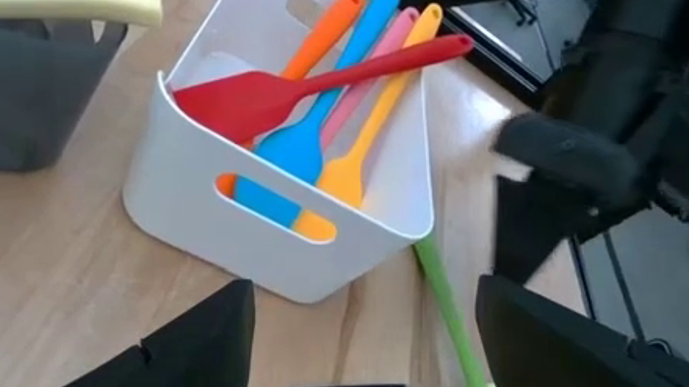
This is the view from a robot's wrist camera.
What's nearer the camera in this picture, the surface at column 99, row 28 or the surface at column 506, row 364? The surface at column 506, row 364.
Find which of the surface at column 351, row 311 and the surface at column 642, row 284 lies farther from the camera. The surface at column 642, row 284.
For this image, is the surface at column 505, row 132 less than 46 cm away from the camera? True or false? True.
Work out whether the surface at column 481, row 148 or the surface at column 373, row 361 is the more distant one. The surface at column 481, row 148.
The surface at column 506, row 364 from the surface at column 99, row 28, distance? Approximately 19.6 cm.
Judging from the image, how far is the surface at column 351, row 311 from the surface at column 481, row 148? Approximately 30.3 cm.
